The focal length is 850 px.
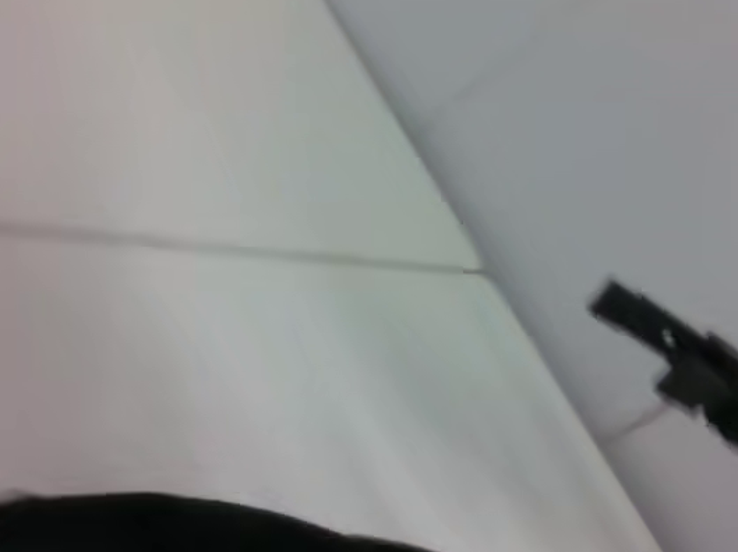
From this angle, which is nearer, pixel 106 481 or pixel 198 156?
pixel 106 481

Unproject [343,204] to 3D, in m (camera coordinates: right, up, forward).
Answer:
(-0.021, 0.059, 0.693)

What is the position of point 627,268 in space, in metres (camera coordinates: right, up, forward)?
(0.246, 0.007, 0.814)

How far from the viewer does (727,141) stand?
0.772 meters

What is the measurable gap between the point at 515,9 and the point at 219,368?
587 mm

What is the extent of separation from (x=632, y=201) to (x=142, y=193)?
0.501m

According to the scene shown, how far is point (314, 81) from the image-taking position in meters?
0.805

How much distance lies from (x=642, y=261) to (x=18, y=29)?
571mm

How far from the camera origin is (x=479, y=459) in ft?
1.988

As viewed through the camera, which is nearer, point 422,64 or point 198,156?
point 198,156

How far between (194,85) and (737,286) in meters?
0.499

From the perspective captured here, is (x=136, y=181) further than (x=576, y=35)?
No

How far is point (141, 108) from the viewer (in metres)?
0.542

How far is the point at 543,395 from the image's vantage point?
0.775 metres

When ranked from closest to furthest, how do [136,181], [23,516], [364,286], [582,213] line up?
1. [23,516]
2. [136,181]
3. [364,286]
4. [582,213]

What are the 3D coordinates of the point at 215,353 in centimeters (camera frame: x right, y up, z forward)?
(-8.1, -4.1, 45.0)

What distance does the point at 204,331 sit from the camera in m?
0.454

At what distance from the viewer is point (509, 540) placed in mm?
568

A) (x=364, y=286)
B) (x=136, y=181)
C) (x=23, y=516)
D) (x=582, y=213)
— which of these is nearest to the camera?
(x=23, y=516)

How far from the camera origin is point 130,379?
391mm

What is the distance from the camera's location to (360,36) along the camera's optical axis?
0.966 meters

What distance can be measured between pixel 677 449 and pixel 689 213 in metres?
0.216

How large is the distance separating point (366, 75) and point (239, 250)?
46.5 cm
